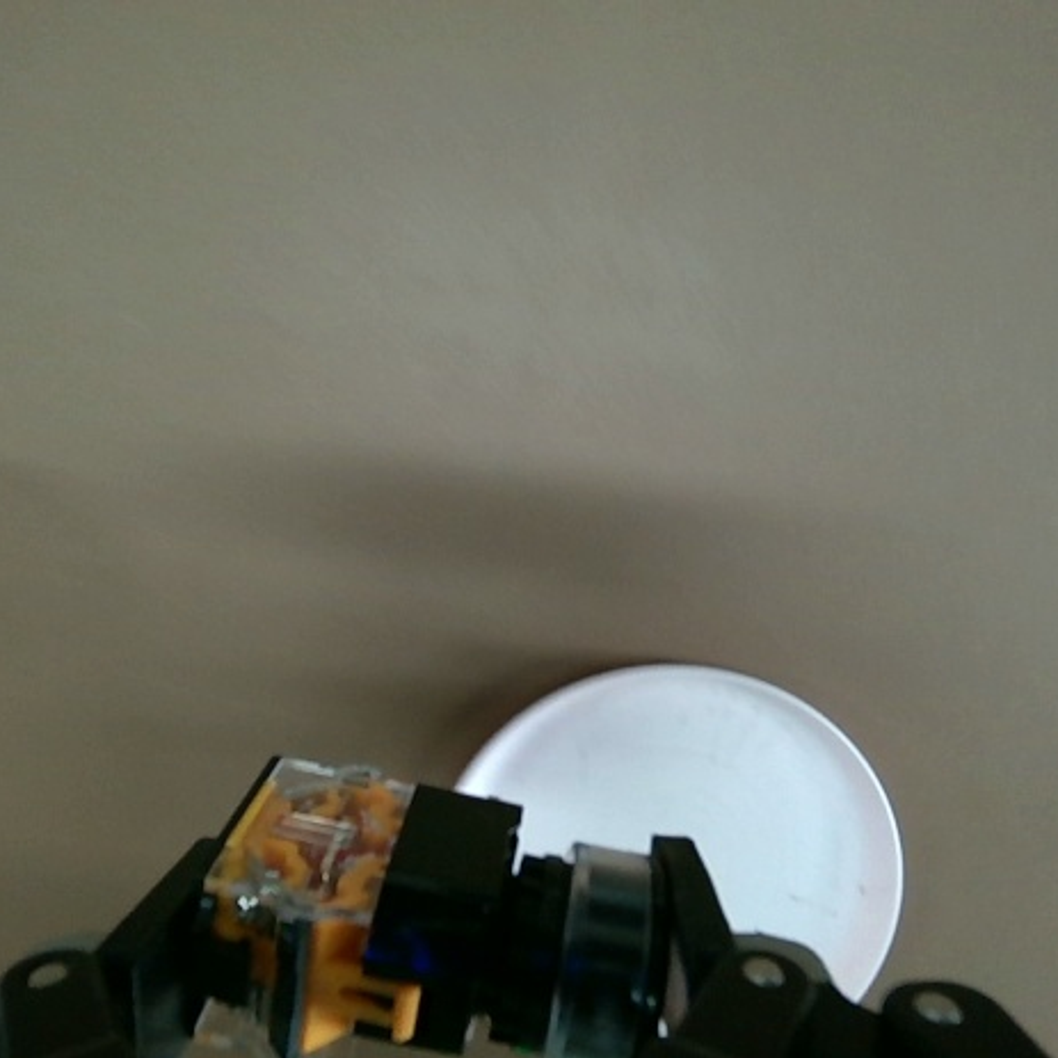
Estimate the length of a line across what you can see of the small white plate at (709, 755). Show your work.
Physical span: about 16.3 cm
Opposite edges: (525, 713), (900, 881)
Span in the image = sqrt((900 - 525)^2 + (881 - 713)^2) = 411 px
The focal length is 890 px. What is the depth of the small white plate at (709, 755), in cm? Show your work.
Depth = focal length * physical span / span in the image = 890 * 16.3 / 411 = 35.3 cm
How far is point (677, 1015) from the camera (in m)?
0.12
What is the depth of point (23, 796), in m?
0.37
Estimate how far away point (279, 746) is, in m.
0.36
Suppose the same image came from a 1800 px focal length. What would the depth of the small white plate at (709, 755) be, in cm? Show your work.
Depth = focal length * physical span / span in the image = 1800 * 16.3 / 411 = 71.4 cm
